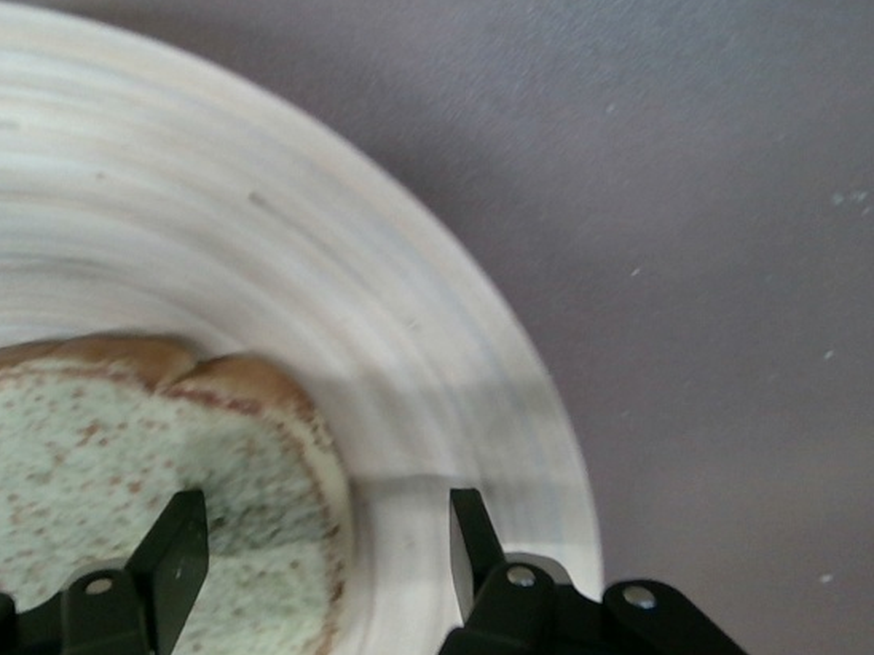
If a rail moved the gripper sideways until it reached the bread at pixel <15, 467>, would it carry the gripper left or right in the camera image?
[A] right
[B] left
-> B
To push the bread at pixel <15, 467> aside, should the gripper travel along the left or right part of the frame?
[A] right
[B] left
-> B
